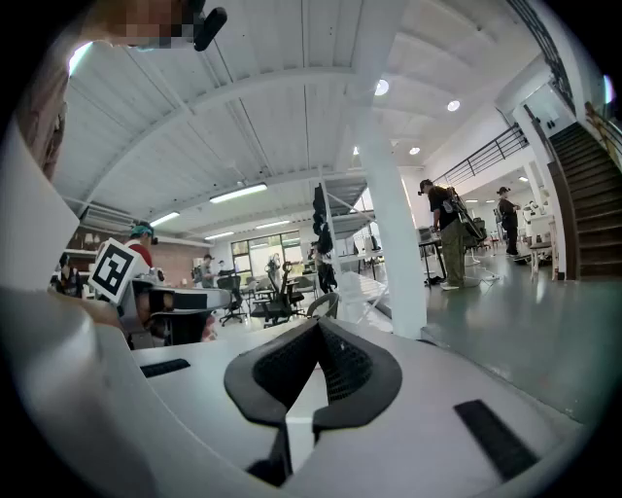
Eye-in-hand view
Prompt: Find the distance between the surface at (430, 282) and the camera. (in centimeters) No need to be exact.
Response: Somewhere near 210 cm.

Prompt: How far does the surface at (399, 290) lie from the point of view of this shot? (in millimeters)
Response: Depth: 1079 mm.

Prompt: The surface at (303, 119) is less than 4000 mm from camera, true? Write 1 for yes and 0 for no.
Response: 1

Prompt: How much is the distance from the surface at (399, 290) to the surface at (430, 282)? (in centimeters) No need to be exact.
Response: roughly 162 cm

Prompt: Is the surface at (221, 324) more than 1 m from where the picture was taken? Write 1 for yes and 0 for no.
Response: 1

